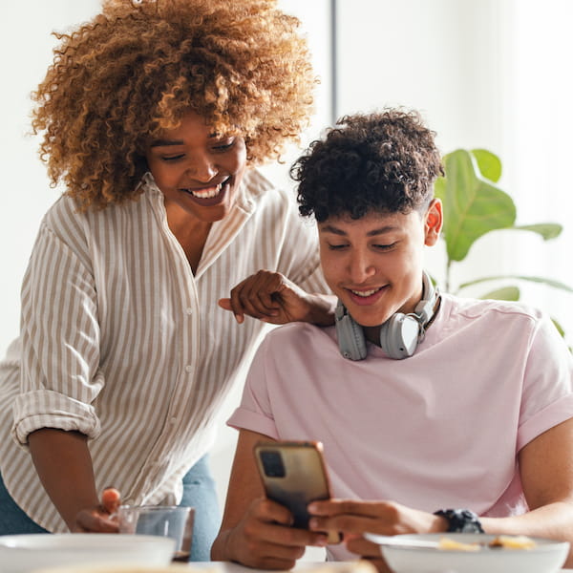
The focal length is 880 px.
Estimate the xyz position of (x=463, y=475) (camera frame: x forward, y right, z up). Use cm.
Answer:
(147, 30, -32)

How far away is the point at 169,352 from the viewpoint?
1804 mm

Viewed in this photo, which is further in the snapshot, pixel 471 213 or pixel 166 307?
pixel 471 213

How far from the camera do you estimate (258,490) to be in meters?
1.54

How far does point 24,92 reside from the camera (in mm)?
2855

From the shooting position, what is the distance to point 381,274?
60.2 inches

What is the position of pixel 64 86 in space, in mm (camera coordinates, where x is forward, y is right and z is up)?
(1764, -446, 401)

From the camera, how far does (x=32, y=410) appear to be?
1571mm

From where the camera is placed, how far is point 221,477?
10.9 ft

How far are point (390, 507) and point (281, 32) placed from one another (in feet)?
3.60

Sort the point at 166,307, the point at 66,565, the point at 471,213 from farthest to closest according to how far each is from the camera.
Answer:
the point at 471,213 → the point at 166,307 → the point at 66,565

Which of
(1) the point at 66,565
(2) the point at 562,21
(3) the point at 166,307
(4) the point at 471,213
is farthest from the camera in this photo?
(2) the point at 562,21

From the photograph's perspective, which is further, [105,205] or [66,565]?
[105,205]

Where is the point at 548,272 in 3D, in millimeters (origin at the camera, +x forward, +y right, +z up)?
(3410, 1017, 54)

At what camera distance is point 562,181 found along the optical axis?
134 inches

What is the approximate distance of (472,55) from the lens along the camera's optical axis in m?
3.70

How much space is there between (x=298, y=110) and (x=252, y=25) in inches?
8.5

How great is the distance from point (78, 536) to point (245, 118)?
941 millimetres

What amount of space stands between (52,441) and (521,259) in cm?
239

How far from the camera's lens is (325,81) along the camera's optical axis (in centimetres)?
374

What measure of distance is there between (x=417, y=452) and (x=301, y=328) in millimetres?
345

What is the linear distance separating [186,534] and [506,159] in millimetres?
2807
